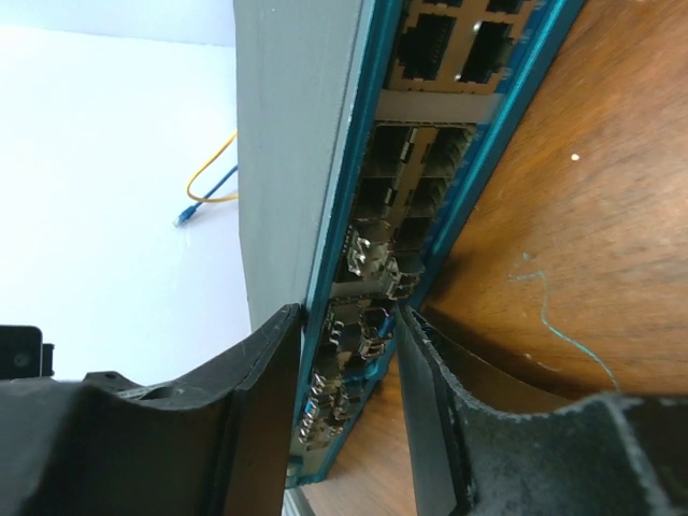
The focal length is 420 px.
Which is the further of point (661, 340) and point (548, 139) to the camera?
point (548, 139)

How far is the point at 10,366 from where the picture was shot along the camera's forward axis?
24.8 centimetres

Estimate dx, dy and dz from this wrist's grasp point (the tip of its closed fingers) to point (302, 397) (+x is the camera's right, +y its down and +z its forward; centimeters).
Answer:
(-2.1, 4.1, 4.0)

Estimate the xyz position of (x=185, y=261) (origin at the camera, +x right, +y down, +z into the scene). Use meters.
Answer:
(-0.264, -0.005, 0.665)

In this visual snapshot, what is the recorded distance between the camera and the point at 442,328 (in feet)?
0.47

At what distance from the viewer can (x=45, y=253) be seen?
1.995 ft

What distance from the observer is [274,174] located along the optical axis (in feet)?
0.63

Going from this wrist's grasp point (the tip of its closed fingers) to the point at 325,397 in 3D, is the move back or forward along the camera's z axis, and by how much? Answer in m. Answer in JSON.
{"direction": "forward", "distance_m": 0.038}

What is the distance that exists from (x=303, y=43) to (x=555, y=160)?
78 millimetres

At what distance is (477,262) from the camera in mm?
119

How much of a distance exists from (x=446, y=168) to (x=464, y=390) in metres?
0.06

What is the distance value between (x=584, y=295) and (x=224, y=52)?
2.721 feet

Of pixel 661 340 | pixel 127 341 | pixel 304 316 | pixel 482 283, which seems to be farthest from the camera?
pixel 127 341

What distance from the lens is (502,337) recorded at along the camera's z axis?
0.366 feet

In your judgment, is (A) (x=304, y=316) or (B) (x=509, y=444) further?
(A) (x=304, y=316)

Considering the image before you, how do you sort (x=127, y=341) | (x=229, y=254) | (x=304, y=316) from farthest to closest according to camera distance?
1. (x=229, y=254)
2. (x=127, y=341)
3. (x=304, y=316)

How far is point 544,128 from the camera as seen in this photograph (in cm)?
9.1

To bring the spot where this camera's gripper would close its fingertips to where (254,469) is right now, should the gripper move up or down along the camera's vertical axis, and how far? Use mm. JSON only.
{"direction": "down", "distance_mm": 19}

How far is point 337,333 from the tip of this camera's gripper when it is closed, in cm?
0.8

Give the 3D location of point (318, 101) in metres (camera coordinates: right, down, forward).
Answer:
(-0.009, -0.042, 0.108)

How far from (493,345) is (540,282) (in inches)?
1.03

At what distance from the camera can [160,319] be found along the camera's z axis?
63.6 cm

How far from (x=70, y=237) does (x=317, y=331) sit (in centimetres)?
62.9

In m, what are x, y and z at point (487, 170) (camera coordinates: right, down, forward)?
(0.034, -0.024, 0.108)

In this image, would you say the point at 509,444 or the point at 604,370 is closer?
the point at 509,444

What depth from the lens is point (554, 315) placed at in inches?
3.66
